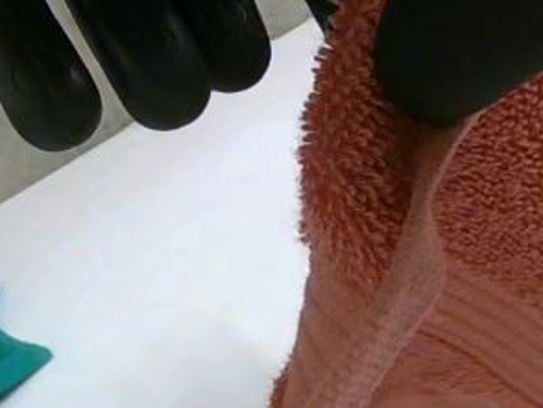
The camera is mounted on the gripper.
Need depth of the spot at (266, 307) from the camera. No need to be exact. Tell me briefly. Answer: About 366 mm.
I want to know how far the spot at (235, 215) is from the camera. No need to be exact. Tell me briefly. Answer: It's about 458 mm away.
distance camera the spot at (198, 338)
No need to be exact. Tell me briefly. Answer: It's about 366 mm away.
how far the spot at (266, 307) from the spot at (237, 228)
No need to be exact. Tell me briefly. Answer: About 88 mm apart.
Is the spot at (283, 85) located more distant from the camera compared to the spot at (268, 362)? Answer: yes
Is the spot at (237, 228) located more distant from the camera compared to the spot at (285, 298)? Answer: yes
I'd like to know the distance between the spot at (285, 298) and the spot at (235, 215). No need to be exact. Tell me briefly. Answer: ~105 mm
